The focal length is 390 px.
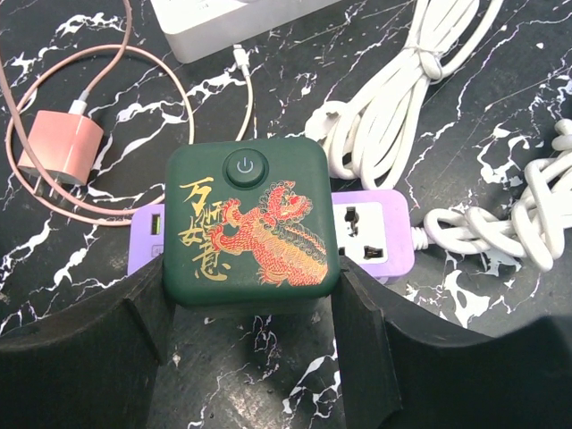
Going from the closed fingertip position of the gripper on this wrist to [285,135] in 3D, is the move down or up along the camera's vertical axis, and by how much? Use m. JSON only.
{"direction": "up", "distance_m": 0.073}

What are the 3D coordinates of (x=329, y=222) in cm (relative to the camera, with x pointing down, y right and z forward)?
(0.3, 1.4, 12.6)

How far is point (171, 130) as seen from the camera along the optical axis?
0.905 ft

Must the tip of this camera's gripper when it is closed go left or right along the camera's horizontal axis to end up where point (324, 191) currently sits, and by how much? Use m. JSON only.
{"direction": "right", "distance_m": 0.025}

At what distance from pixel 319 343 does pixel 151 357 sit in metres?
0.13

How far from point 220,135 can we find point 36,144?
122 millimetres

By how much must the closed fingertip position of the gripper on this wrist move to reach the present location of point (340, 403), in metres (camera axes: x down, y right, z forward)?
(0.086, 0.043, 0.065)

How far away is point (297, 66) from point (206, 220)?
195 millimetres

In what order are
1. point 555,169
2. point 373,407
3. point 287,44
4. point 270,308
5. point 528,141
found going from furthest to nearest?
1. point 287,44
2. point 528,141
3. point 555,169
4. point 270,308
5. point 373,407

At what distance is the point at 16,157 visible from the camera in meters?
0.28

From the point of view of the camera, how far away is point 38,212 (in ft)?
0.87

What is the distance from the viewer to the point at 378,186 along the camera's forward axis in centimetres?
24.3

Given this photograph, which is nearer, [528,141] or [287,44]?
[528,141]

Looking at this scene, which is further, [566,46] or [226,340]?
[566,46]

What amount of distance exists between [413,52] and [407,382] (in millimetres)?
219

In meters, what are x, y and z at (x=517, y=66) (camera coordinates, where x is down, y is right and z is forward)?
(-0.100, 0.157, 0.265)

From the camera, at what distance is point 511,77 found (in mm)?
264

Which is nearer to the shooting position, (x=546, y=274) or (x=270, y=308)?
(x=270, y=308)

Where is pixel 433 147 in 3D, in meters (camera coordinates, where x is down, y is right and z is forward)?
(-0.043, 0.096, 0.253)

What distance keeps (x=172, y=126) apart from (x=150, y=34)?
0.289 feet

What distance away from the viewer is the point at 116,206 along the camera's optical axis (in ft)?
0.86

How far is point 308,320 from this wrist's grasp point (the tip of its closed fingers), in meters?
0.09

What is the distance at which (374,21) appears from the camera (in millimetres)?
287

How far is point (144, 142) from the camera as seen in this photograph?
0.28 metres

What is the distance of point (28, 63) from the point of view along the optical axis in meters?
0.31

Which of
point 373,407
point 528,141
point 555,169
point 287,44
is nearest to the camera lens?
point 373,407

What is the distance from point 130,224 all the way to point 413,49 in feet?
0.69
